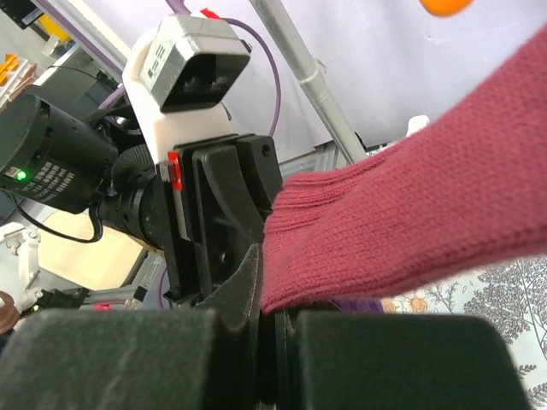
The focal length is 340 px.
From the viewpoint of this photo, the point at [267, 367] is 8.2 cm away.
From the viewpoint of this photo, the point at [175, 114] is 17.9 cm away.
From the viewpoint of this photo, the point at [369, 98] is 57.0 cm away.
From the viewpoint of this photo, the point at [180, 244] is 19.0 cm away.
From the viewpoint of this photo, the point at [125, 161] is 22.7 cm away.
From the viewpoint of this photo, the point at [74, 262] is 171.4 cm away.
